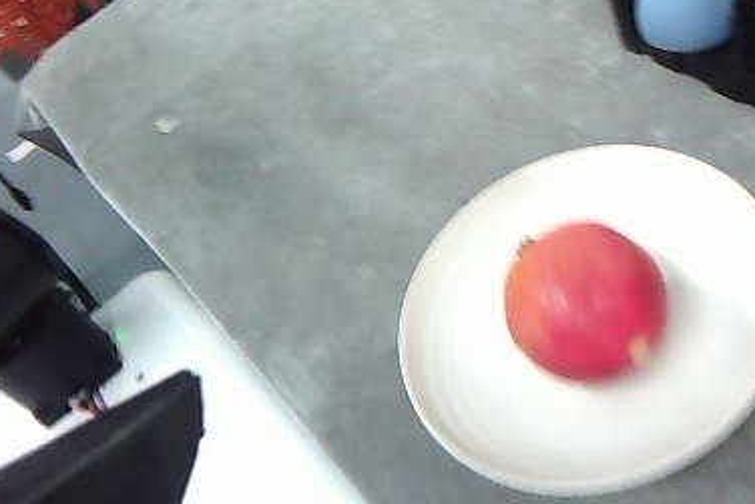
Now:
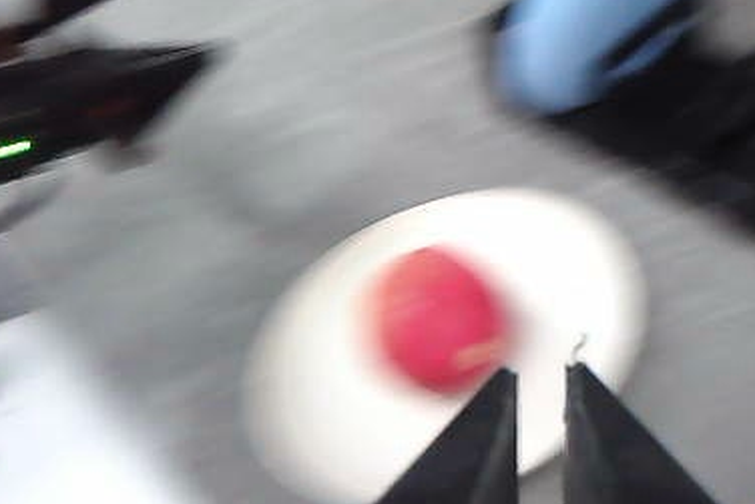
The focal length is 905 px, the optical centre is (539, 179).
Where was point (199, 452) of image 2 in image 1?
[332, 430]
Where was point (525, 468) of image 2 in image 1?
[685, 461]
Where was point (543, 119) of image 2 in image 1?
[678, 56]
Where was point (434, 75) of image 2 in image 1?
[546, 9]
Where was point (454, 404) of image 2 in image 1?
[599, 384]
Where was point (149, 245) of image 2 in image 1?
[262, 204]
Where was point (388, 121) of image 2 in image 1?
[500, 63]
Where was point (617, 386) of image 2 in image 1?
out of view
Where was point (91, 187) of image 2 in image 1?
[198, 141]
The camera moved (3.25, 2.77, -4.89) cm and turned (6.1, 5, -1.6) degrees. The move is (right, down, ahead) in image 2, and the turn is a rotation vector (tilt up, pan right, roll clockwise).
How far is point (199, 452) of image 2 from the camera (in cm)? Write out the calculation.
Same point in image 1: (332, 430)
Lens distortion: small
With the camera's turn undone = (332, 430) rotated by (-6.1, -5, 1.6) degrees = (229, 538)
Disparity in y = 538 - 452 = 86 px
Pixels from centre = 538 - 179 = 359 px
Depth = (focal length * move down - pixels from centre * move ahead) / disparity = (905 * 2.77 - 359 * (-4.89)) / 86 = (2506.85 - (-1755.51)) / 86 = 4262.36 / 86 = 49.6 cm
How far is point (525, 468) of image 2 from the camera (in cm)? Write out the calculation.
Same point in image 1: (685, 461)
Lens distortion: small
With the camera's turn undone = (685, 461) rotated by (-6.1, -5, 1.6) degrees = (600, 570)
Disparity in y = 570 - 468 = 102 px
Pixels from centre = 570 - 179 = 391 px
Depth = (focal length * move down - pixels from centre * move ahead) / disparity = (905 * 2.77 - 391 * (-4.89)) / 102 = (2506.85 - (-1911.99)) / 102 = 4418.84 / 102 = 43.3 cm
